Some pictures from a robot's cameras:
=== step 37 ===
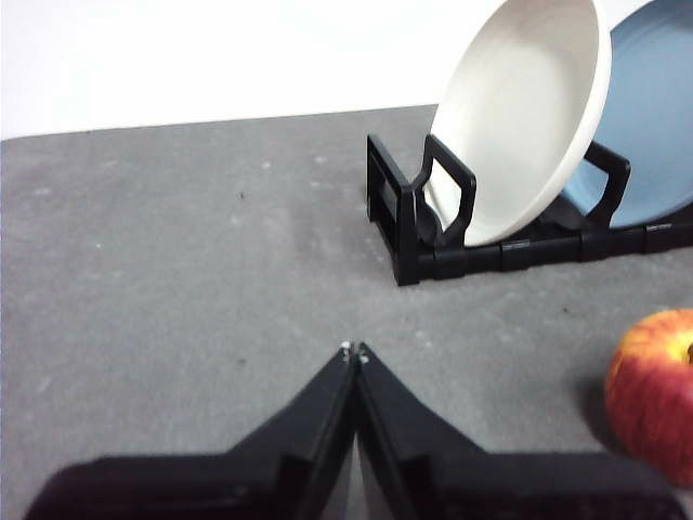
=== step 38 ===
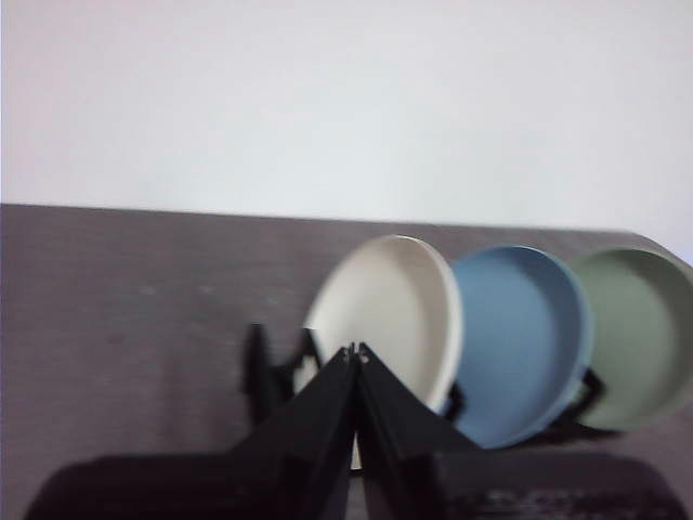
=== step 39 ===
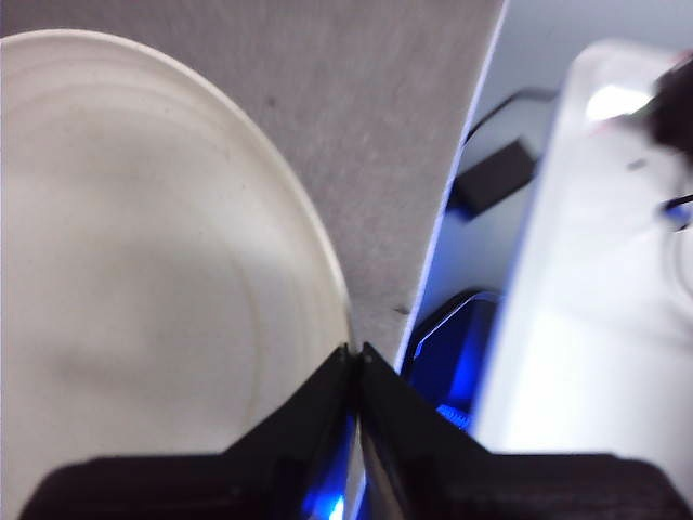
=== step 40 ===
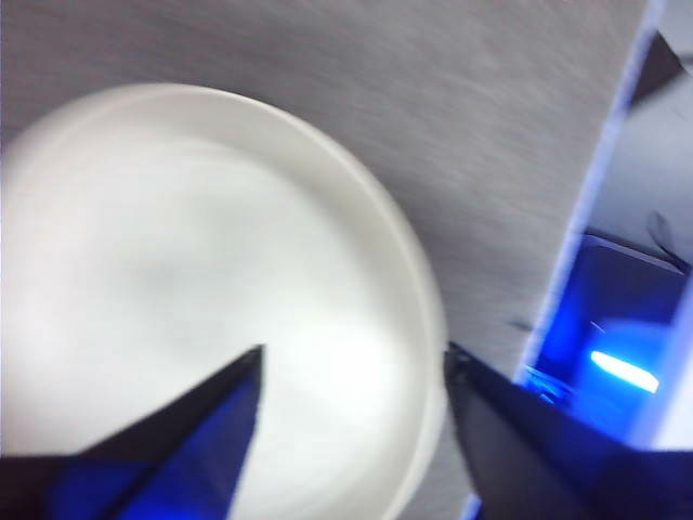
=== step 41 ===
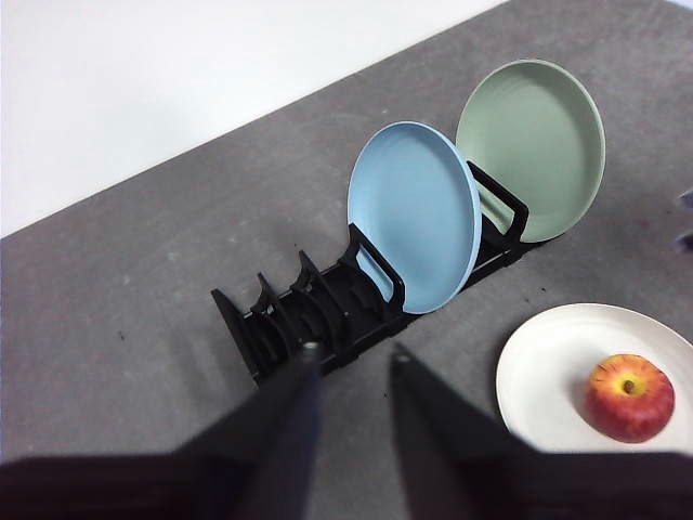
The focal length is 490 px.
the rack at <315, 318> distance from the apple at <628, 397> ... 31.0 cm
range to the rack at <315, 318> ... 55.2 cm
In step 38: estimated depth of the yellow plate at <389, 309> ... 45.2 cm
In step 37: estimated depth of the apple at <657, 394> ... 21.3 cm
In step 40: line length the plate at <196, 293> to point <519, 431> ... 16.3 cm
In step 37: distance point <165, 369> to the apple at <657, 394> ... 25.9 cm
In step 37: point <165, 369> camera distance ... 29.7 cm
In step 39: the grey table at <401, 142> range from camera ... 31.2 cm
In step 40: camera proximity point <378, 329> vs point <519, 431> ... point <519, 431>
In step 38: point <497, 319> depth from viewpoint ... 49.1 cm
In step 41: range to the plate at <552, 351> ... 50.5 cm
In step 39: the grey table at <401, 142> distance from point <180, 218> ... 18.6 cm
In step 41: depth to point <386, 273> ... 56.8 cm
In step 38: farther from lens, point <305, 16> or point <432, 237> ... point <432, 237>
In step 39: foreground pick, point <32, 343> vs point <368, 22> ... point <32, 343>
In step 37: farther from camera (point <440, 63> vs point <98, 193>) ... point <440, 63>
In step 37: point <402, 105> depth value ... 78.8 cm
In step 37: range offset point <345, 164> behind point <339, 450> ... 47.6 cm
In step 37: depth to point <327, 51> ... 72.2 cm
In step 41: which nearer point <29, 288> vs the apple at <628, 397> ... the apple at <628, 397>
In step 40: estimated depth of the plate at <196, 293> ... 21.1 cm
